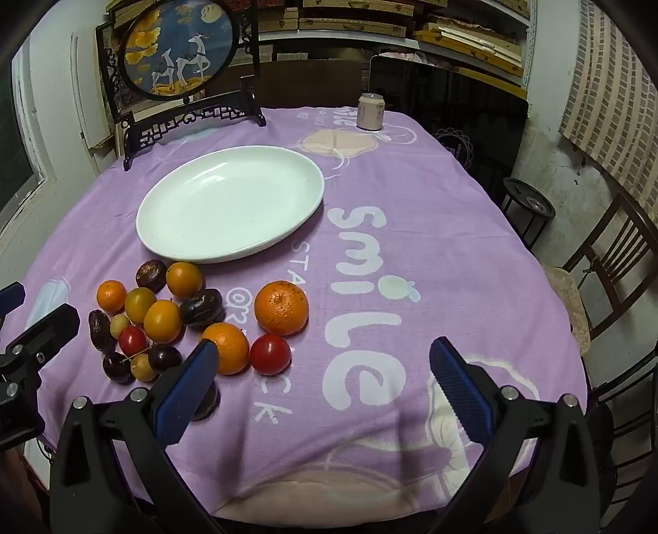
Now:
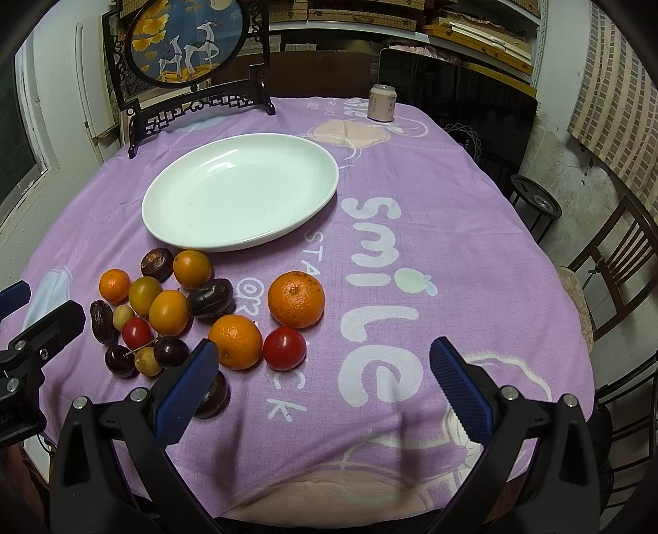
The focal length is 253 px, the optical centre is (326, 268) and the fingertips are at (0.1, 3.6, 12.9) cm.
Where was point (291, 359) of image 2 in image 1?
[276, 364]
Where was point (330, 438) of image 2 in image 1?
[313, 440]
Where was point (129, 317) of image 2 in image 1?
[125, 326]
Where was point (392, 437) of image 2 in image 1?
[374, 439]
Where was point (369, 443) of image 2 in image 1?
[351, 444]
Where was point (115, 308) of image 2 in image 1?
[112, 317]
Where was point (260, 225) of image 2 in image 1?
[248, 236]
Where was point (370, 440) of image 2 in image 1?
[353, 441]
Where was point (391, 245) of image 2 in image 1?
[376, 253]
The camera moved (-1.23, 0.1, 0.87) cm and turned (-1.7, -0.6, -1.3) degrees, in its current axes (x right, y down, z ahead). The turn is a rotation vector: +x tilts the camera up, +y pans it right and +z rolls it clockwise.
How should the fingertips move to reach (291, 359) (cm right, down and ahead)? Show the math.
In image 1: (276, 364)
Lens distortion: too large to triangulate
Depth by eye: about 16.6 cm
Right of the camera: about -2.4 cm
Down from the camera: about 6.3 cm
Offset = (right, down, depth) - fingertips = (-2.4, 6.3, 16.6) - (0.1, 3.6, 12.9) = (-2.5, 2.7, 3.7) cm
Would closing now pinch that exact spot? no
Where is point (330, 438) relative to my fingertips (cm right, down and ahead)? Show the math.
In image 1: (313, 440)
Lens distortion: too large to triangulate
Depth by eye: about 14.1 cm
Right of the camera: about 0.3 cm
Down from the camera: about 11.4 cm
Offset = (right, down, depth) - fingertips = (0.3, 11.4, 14.1) - (0.1, 3.6, 12.9) = (0.2, 7.8, 1.2) cm
Would closing now pinch that exact spot? no
